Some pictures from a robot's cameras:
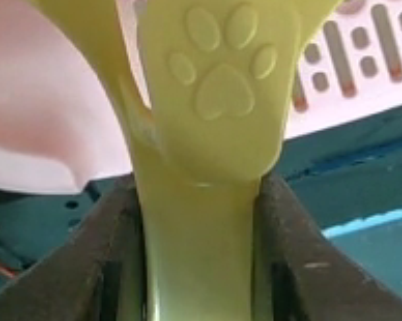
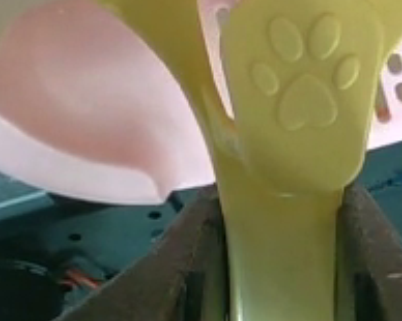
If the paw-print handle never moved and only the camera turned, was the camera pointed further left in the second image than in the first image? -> Yes
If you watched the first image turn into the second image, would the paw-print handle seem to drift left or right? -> Right
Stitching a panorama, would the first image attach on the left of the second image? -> No
